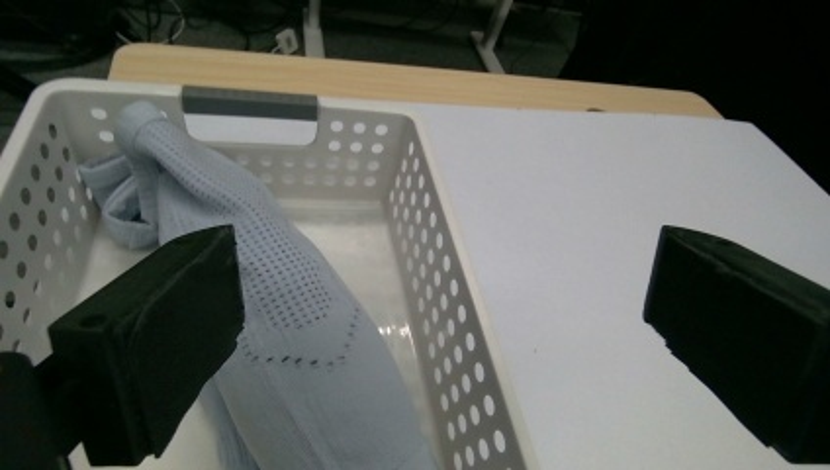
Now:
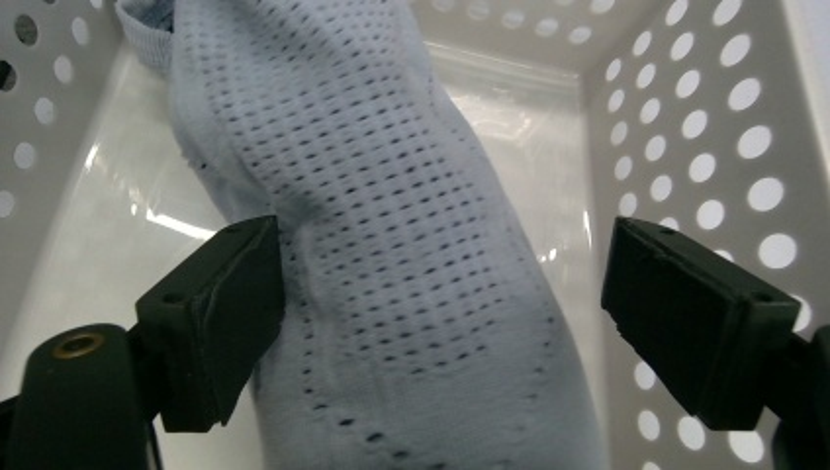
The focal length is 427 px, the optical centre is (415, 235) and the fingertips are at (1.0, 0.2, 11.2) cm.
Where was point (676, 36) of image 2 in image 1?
[414, 177]
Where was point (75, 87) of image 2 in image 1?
[62, 247]
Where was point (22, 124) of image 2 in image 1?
[37, 269]
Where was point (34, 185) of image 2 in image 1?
[44, 307]
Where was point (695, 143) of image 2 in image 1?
[435, 229]
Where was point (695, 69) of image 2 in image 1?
[427, 192]
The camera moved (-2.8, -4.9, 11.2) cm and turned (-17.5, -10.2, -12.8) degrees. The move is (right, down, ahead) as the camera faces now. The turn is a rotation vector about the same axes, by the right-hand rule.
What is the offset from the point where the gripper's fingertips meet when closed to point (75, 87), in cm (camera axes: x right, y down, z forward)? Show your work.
Same point in image 1: (62, 247)
Lens distortion: small
Corrected for the turn = (62, 247) rotated by (17.5, 10.2, 12.8) degrees = (177, 53)
Disparity in x = 177 - 75 = 102 px
Pixels from centre = 177 - 415 = -238 px
Depth = (focal length * move right - pixels from centre * move ahead) / disparity = (427 * (-2.8) - (-238) * 11.2) / 102 = (-1195.6 - (-2665.6)) / 102 = 1470 / 102 = 14.4 cm
Right of the camera ~ -11.6 cm
Down from the camera ~ -5.1 cm
Offset = (right, down, depth) - fingertips = (-11.6, -5.1, 14.4) - (1.0, 0.2, 11.2) = (-12.6, -5.3, 3.2) cm
Between the fingers? no
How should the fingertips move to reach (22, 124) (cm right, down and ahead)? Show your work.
Same point in image 1: (37, 269)
Lens distortion: small
Corrected for the turn = (37, 269) rotated by (17.5, 10.2, 12.8) degrees = (156, 70)
Disparity in x = 156 - 22 = 134 px
Pixels from centre = 156 - 415 = -259 px
Depth = (focal length * move right - pixels from centre * move ahead) / disparity = (427 * (-2.8) - (-259) * 11.2) / 134 = (-1195.6 - (-2900.8)) / 134 = 1705.2 / 134 = 12.7 cm
Right of the camera = (x - centre x) * depth / focal length = (22 - 415) * 12.7 / 427 = -11.7 cm
Down from the camera = (y - centre y) * depth / focal length = (124 - 235) * 12.7 / 427 = -3.3 cm
Offset = (right, down, depth) - fingertips = (-11.7, -3.3, 12.7) - (1.0, 0.2, 11.2) = (-12.7, -3.5, 1.5) cm
Between the fingers? no
